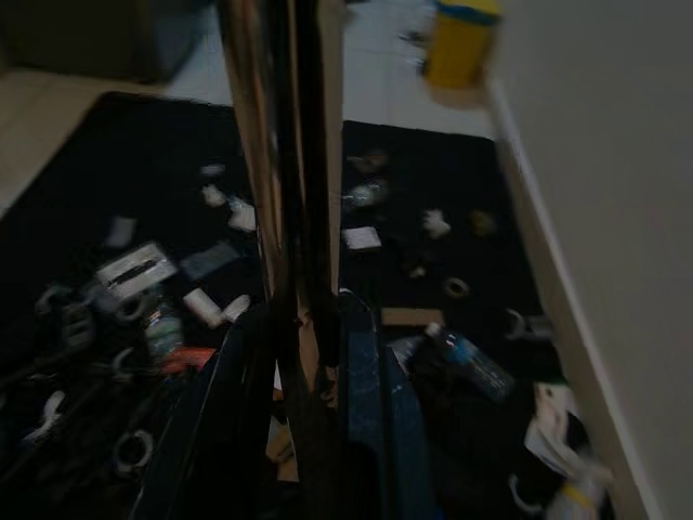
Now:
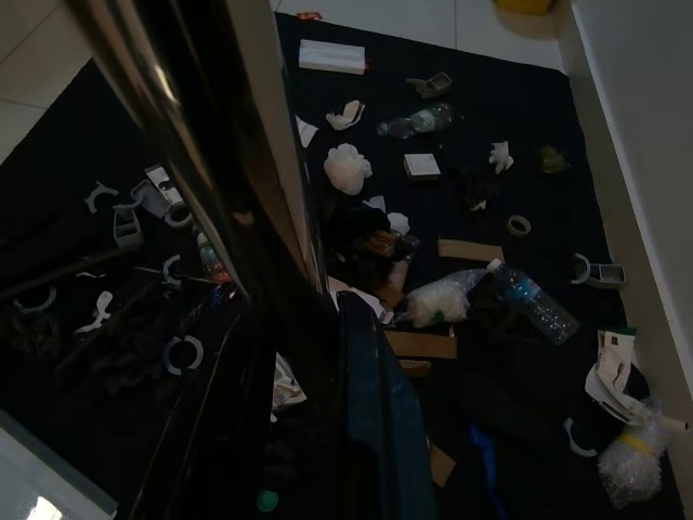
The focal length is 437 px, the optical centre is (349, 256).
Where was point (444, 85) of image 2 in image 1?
[382, 160]
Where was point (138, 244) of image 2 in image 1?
[88, 342]
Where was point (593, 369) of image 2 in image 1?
[533, 423]
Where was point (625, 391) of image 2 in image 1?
[564, 442]
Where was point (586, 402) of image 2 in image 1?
[527, 458]
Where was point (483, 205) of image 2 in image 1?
[421, 272]
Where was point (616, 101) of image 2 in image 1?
[534, 165]
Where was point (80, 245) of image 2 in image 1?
[30, 348]
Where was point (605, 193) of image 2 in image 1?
[534, 249]
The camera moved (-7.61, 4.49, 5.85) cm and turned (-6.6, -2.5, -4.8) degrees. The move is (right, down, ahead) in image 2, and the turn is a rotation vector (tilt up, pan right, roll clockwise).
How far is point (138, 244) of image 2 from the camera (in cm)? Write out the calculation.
In image 1: (88, 342)
Lens distortion: small
Without the rotation = (88, 342) rotated by (6.6, 2.5, 4.8) degrees = (112, 269)
Disparity in x = 112 - 138 = -26 px
Pixels from centre = 112 - 349 = -237 px
Depth = (focal length * move right - pixels from centre * move ahead) / disparity = (437 * (-7.61) - (-237) * 5.85) / (-26) = (-3325.57 - (-1386.45)) / (-26) = -1939.12 / (-26) = 74.6 cm
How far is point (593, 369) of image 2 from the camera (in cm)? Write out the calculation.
In image 1: (533, 423)
Lens distortion: small
Without the rotation = (533, 423) rotated by (6.6, 2.5, 4.8) degrees = (536, 385)
Disparity in x = 536 - 593 = -57 px
Pixels from centre = 536 - 349 = 187 px
Depth = (focal length * move right - pixels from centre * move ahead) / disparity = (437 * (-7.61) - 187 * 5.85) / (-57) = (-3325.57 - 1093.95) / (-57) = -4419.52 / (-57) = 77.5 cm
